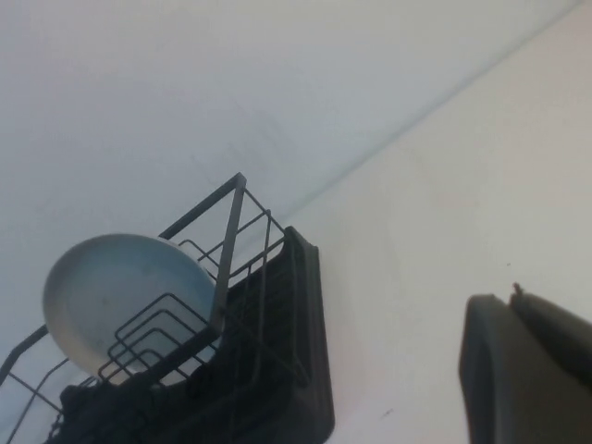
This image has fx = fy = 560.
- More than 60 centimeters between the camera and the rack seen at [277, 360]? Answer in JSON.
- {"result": false}
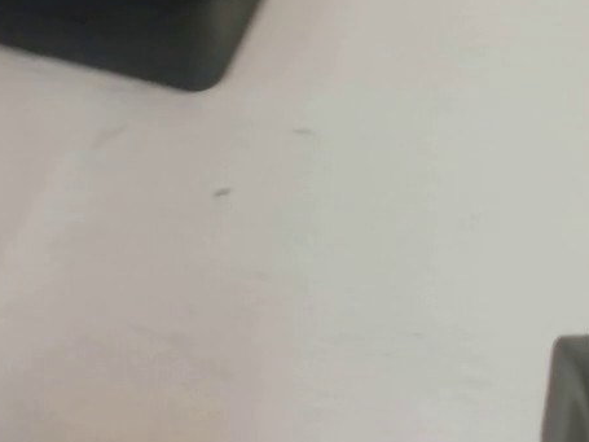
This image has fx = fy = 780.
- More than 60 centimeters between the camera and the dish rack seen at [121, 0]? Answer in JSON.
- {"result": false}
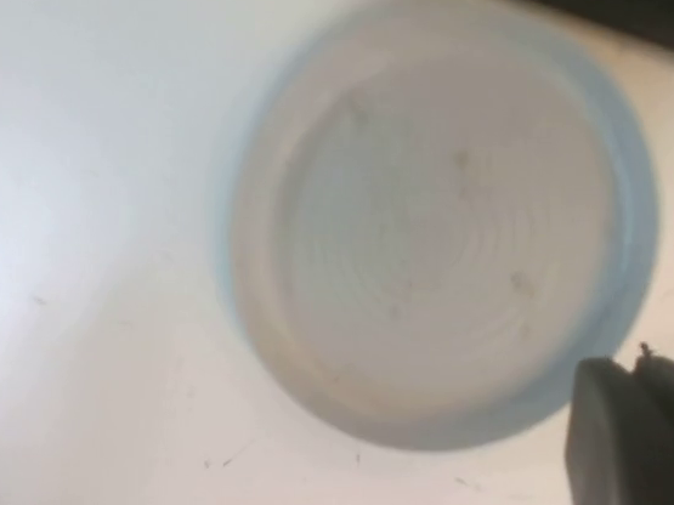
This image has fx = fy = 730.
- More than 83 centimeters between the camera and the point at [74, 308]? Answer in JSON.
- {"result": false}
